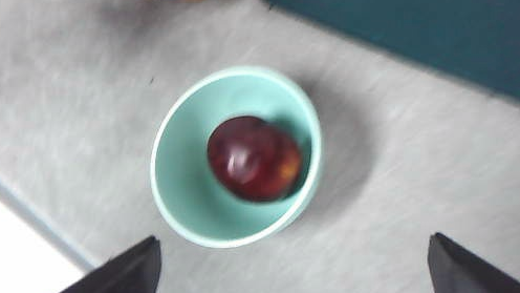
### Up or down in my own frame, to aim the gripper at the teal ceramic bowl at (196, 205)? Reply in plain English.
For pointing at the teal ceramic bowl at (196, 205), the required vertical shift in gripper coordinates is down.

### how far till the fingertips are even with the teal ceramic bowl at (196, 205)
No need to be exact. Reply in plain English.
The remaining forward travel before the fingers are even with the teal ceramic bowl at (196, 205) is 20 cm.

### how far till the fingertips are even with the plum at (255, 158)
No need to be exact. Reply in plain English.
The remaining forward travel before the fingers are even with the plum at (255, 158) is 17 cm.

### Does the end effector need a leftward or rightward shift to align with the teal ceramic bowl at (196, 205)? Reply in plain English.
Measured against the claw, the teal ceramic bowl at (196, 205) lies left.

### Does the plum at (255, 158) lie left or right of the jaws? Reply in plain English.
To grasp the plum at (255, 158), the jaws have to slide left.

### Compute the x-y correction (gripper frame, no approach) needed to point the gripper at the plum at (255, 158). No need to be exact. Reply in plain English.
Aligning the claw with the plum at (255, 158) in the gripper's frame takes 3 cm left and 5 cm down.

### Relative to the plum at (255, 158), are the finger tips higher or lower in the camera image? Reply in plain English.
The finger tips are lower in the camera image.

